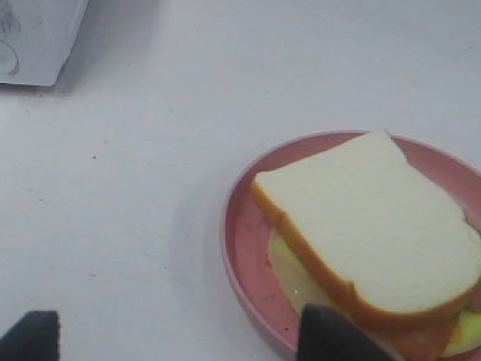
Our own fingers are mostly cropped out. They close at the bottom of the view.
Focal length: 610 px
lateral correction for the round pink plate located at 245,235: right
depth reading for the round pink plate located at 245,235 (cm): 42
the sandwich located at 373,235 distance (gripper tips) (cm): 27
